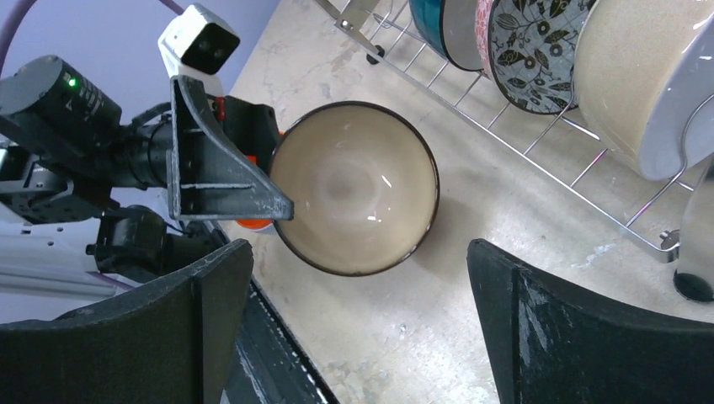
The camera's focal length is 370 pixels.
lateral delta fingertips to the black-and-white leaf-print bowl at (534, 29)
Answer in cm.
11.9 cm to the right.
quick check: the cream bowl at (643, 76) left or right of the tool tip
Right.
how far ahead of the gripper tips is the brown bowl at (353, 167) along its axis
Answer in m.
0.131 m.
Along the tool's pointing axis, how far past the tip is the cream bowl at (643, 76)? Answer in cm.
4.5 cm.
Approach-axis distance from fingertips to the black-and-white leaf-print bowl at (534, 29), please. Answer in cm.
17.1 cm.
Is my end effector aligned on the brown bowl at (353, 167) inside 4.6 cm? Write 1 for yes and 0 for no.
0
